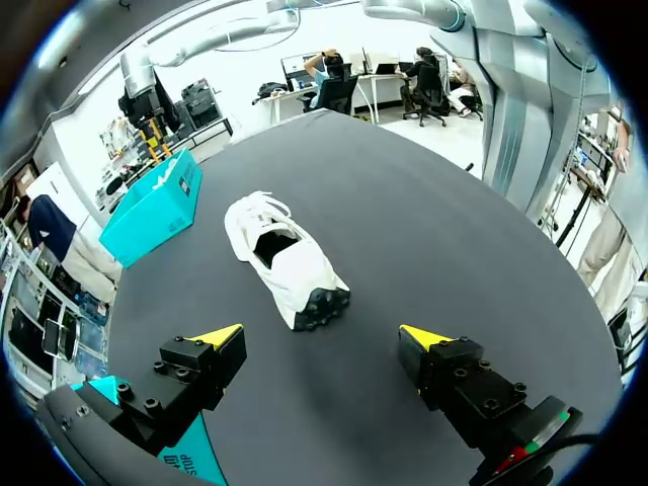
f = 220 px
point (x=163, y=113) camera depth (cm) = 140.4
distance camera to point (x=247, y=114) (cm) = 250.9
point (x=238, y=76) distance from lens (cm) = 205.5
